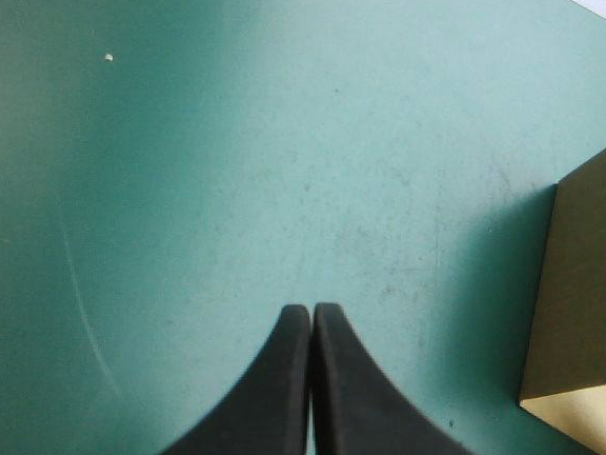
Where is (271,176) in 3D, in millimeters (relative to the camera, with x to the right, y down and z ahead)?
(-19, -31, 310)

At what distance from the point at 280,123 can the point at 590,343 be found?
0.695ft

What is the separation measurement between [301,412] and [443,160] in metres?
0.314

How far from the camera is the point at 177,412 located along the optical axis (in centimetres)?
24.3

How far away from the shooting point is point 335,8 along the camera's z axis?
388 millimetres

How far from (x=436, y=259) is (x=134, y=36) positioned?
232 mm

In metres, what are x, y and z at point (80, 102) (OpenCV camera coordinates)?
(-0.121, -0.068, 0.285)

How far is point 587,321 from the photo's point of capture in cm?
27.8

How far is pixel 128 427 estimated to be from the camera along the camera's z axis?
23.4 centimetres

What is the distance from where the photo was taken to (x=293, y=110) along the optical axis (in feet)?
1.100

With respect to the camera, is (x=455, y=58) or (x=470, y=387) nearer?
(x=470, y=387)

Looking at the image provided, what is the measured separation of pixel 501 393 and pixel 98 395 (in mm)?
220

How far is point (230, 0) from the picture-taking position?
0.354 metres

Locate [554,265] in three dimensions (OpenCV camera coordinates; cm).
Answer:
(16.6, 2.5, 34.5)

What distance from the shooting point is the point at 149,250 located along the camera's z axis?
267 millimetres

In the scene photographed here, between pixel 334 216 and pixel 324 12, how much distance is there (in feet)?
0.551

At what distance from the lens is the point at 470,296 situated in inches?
12.94

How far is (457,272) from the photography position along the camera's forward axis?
1.091ft

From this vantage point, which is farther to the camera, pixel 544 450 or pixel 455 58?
pixel 455 58

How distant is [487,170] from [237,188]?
193 mm
